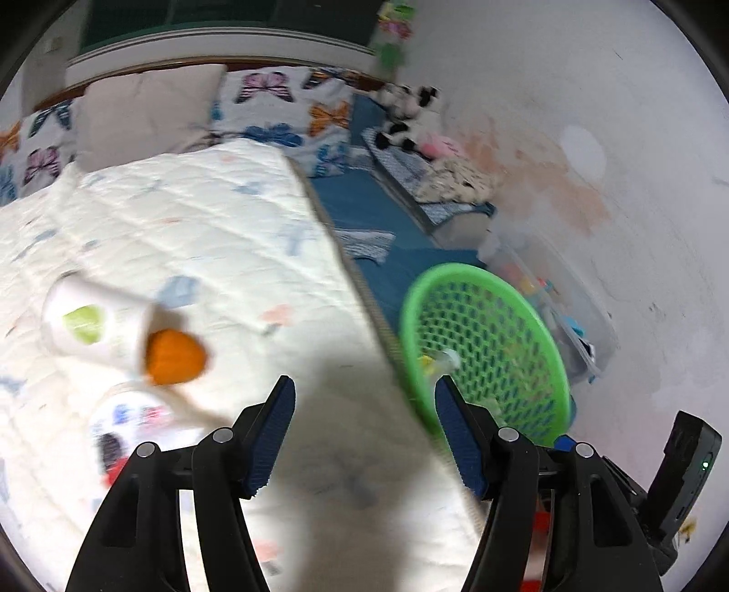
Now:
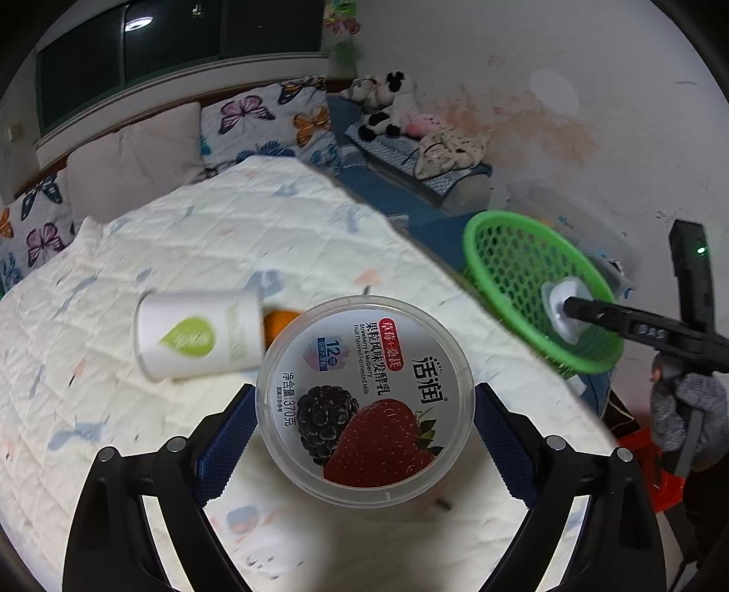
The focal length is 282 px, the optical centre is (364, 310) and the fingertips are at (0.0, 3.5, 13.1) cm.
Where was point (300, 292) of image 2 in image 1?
[207, 311]
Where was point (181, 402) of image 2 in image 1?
[78, 387]
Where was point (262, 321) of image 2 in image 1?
[149, 332]
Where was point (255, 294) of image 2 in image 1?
[151, 304]
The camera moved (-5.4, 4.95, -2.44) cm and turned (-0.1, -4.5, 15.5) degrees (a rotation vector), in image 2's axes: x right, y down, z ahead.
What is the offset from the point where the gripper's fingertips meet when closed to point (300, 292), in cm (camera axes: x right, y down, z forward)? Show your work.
Match in image 1: (207, 311)
Lens distortion: too large to triangulate
Depth by eye ≈ 24.3 cm
Right of the camera = (x - centre x) · depth / focal length = (300 - 364) · 24.3 / 282 = -5.5 cm
Down from the camera = (y - centre y) · depth / focal length = (292 - 310) · 24.3 / 282 = -1.6 cm
From the fingertips = (right, down, depth) - fingertips = (-5.5, -1.6, 24.3) - (0.0, 3.5, 13.1) = (-5.5, -5.1, 11.2) cm
If I closed now, would that point be between the fingertips? no
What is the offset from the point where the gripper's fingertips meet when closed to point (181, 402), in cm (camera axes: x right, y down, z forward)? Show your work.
Match in image 1: (78, 387)
Lens distortion: too large to triangulate
Depth by eye ≈ 16.6 cm
Right of the camera ≈ -13.3 cm
Down from the camera ≈ 6.8 cm
From the fingertips = (right, down, depth) - fingertips = (-13.3, 6.8, 16.6) - (0.0, 3.5, 13.1) = (-13.3, 3.3, 3.5) cm
If I closed now, would that point be between the fingertips? no
